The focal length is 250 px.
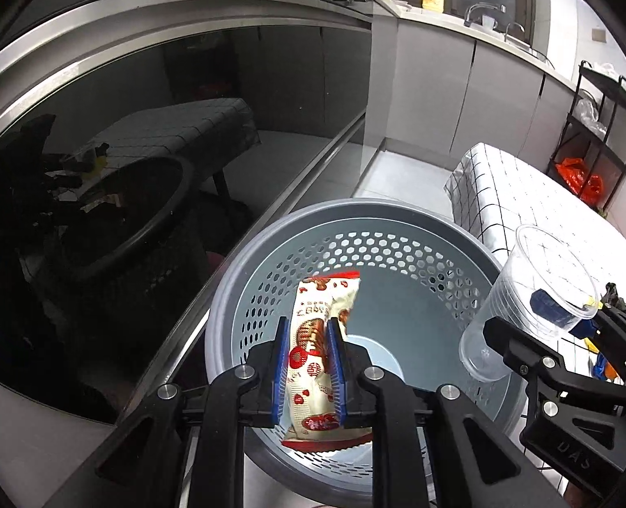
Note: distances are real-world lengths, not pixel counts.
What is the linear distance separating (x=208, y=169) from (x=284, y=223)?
0.095 metres

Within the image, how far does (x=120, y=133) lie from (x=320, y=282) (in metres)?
0.174

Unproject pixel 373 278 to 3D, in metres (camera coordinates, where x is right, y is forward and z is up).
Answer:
(0.076, 0.309, -0.031)

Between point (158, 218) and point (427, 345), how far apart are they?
1.128ft

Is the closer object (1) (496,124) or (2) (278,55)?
(2) (278,55)

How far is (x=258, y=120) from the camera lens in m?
0.261

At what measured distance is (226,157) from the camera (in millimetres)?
241

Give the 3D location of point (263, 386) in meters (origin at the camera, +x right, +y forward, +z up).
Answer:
(-0.016, 0.071, -0.042)

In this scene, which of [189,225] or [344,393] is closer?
[344,393]

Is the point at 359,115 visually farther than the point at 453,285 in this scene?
Yes

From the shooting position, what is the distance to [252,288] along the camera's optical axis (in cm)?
21.4

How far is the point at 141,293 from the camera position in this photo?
0.187 metres

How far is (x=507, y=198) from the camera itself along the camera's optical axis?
0.309 metres

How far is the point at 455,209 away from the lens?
1.535 ft

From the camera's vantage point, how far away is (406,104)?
1014 mm

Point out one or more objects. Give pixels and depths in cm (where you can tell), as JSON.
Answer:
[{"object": "grey perforated basket", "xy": [409, 241], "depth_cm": 26.3}, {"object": "cup", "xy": [529, 298]}]

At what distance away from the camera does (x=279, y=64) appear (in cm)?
24.4

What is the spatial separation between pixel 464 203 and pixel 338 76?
0.346 m
